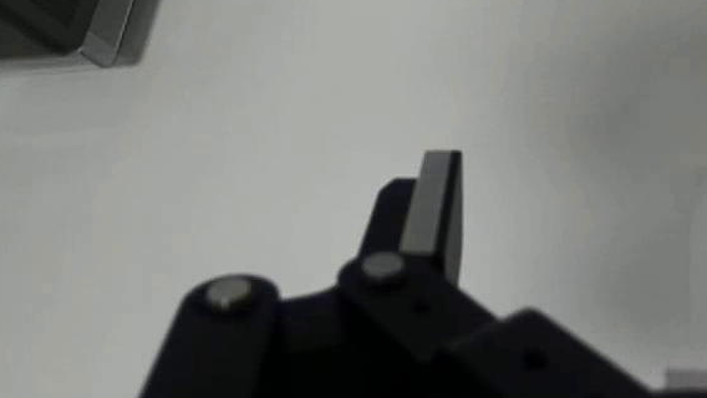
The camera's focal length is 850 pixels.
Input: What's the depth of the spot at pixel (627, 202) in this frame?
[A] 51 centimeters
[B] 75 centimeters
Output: A
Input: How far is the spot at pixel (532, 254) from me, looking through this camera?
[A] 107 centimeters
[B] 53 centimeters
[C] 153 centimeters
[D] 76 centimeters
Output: B
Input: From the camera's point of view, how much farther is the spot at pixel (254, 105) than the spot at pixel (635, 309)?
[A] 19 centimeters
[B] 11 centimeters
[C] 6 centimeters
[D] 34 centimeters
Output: A
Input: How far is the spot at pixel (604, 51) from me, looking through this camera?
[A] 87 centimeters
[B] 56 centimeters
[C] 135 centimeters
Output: B
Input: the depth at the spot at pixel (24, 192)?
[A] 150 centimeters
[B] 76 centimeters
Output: B
